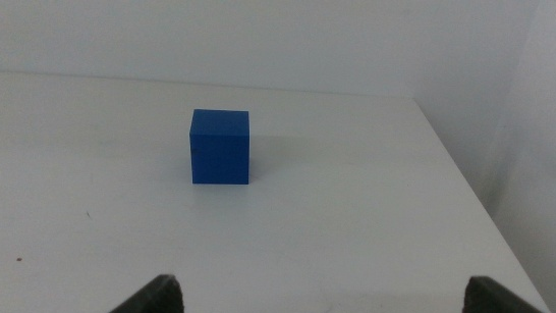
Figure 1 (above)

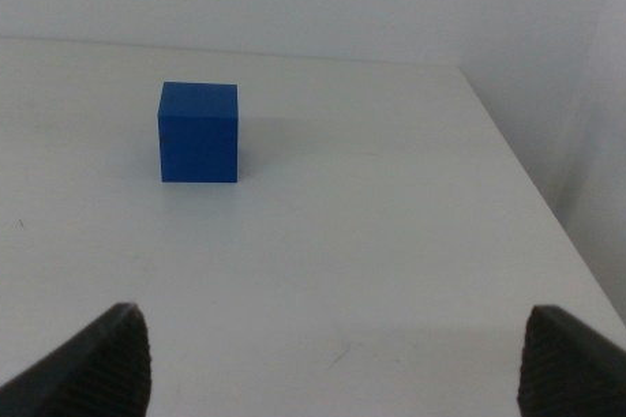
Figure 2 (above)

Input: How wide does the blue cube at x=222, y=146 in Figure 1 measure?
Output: 0.051 m
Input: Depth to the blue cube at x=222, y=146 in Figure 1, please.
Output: 0.409 m
